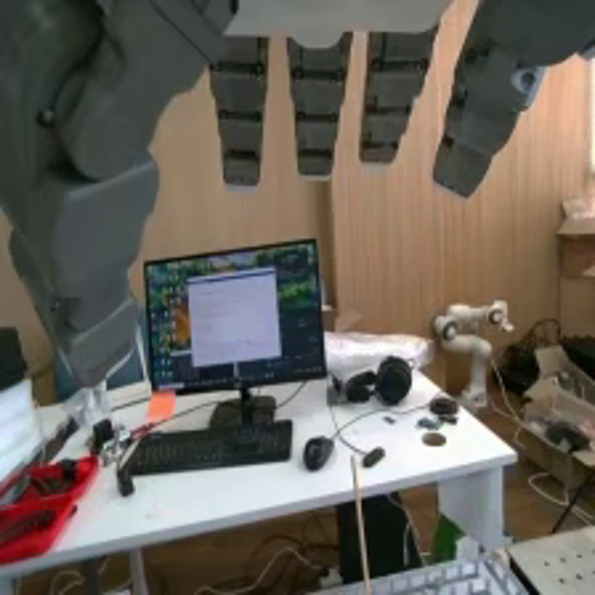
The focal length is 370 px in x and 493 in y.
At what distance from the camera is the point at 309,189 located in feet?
9.237

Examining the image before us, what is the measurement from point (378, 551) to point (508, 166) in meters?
2.642

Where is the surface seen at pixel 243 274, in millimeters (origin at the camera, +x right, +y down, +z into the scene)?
(-179, -50, 1119)

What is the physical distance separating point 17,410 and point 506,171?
3.233 m

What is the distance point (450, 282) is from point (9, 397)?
2.726 metres

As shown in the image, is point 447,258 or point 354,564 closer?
point 354,564

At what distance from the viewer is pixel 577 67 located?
9.568 ft

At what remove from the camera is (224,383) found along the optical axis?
3.660ft

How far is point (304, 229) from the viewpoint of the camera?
9.295 ft

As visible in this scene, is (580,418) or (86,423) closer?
(86,423)

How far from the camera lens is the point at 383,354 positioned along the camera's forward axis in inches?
47.80

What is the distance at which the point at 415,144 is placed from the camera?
8.960 feet

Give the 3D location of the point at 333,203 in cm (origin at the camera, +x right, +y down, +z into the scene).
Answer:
(23.4, -51.3, 266.2)

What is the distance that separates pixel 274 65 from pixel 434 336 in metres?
1.991

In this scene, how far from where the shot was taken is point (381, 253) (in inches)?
107.78

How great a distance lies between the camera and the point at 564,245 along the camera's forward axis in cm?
298.9

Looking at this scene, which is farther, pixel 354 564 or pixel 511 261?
pixel 511 261

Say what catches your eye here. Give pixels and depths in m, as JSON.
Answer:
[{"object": "monitor", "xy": [237, 320], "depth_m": 1.118}, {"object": "keyboard", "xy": [211, 447], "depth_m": 0.974}]
